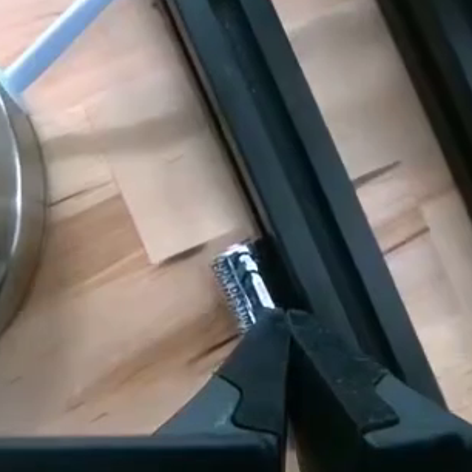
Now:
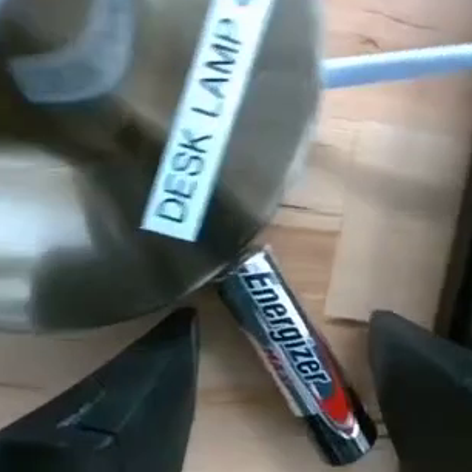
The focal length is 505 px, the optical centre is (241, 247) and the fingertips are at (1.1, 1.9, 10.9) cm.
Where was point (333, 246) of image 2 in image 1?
[124, 205]
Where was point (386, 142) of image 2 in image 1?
[113, 103]
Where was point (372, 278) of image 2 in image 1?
[174, 209]
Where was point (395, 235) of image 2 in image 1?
[171, 165]
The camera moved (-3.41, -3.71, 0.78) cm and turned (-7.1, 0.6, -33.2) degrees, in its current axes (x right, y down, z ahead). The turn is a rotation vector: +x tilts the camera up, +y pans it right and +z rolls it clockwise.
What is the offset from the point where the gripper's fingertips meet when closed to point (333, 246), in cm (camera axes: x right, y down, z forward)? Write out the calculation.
In image 1: (124, 205)
Lens distortion: small
Corrected for the turn = (124, 205) rotated by (7.1, -0.6, 33.2) degrees = (177, 83)
Parallax in y = 83 - 246 = -163 px
Pixels from centre = 83 - 247 = -164 px
Depth = (focal length × move down - pixels from centre × move ahead) / parallax = (505 × (-3.71) - (-164) × 0.78) / (-163) = (-1873.55 - (-127.92)) / (-163) = -1745.63 / (-163) = 10.7 cm
Right of the camera = (x - centre x) × depth / focal length = (333 - 241) × 10.7 / 505 = 1.9 cm
Down from the camera = (y - centre y) × depth / focal length = (246 - 247) × 10.7 / 505 = 0.0 cm
Offset = (right, down, depth) - fingertips = (1.9, 0.0, 10.7) - (1.1, 1.9, 10.9) = (0.8, -1.9, -0.2) cm
Is that point where the fingertips would close? no
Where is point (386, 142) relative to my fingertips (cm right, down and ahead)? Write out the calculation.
In image 1: (113, 103)
Lens distortion: small
Corrected for the turn = (113, 103) rotated by (7.1, -0.6, 33.2) degrees = (224, -16)
Parallax in x = 224 - 386 = -162 px
Pixels from centre = 224 - 241 = -17 px
Depth = (focal length × move right - pixels from centre × move ahead) / parallax = (505 × (-3.41) - (-17) × 0.78) / (-162) = (-1722.05 - (-13.26)) / (-162) = -1708.79 / (-162) = 10.5 cm
Right of the camera = (x - centre x) × depth / focal length = (386 - 241) × 10.5 / 505 = 3.0 cm
Down from the camera = (y - centre y) × depth / focal length = (142 - 247) × 10.5 / 505 = -2.2 cm
Offset = (right, down, depth) - fingertips = (3.0, -2.2, 10.5) - (1.1, 1.9, 10.9) = (1.9, -4.1, -0.4) cm
Is that point where the fingertips would close? no
